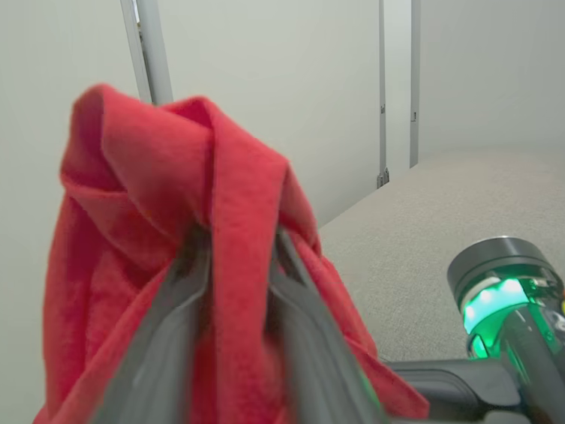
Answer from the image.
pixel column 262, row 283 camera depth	80 mm.
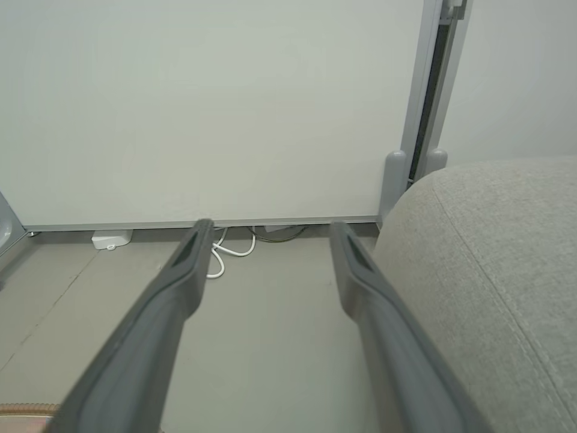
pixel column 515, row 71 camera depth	518 mm.
